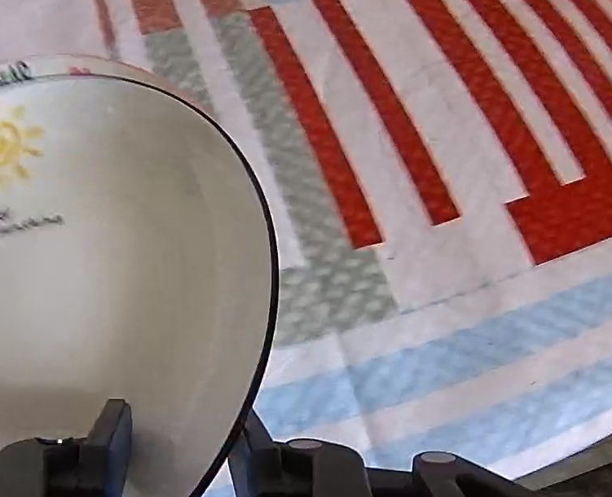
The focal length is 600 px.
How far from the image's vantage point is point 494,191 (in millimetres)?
244

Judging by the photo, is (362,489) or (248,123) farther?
(248,123)

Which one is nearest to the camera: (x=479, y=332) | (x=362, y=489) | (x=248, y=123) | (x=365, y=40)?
(x=362, y=489)

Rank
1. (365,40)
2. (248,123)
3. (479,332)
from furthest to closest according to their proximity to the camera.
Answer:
1. (365,40)
2. (248,123)
3. (479,332)

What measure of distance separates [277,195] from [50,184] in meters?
0.09

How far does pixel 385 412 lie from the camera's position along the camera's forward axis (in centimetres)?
20.7

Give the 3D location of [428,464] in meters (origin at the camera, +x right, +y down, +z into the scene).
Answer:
(0.020, 0.033, 0.091)

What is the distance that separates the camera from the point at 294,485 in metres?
0.09

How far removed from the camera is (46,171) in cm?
18.9

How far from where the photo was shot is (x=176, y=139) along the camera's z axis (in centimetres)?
17.7

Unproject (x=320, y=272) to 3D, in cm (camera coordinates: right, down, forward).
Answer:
(0.6, 0.9, 23.0)

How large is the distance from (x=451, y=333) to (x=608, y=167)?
11.4 centimetres

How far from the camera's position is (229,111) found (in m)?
0.26

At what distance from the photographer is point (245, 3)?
29.5 centimetres

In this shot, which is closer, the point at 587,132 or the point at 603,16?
the point at 587,132

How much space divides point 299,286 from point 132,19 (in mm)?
170

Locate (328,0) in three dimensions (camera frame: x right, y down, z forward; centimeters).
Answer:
(1.6, -12.6, 29.4)

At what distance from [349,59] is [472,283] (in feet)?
0.39

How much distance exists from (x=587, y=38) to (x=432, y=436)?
222 mm

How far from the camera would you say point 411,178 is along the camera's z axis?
0.25 metres

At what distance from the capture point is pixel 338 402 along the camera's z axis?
209 mm

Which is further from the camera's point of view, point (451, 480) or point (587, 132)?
point (587, 132)

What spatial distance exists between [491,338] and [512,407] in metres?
0.03
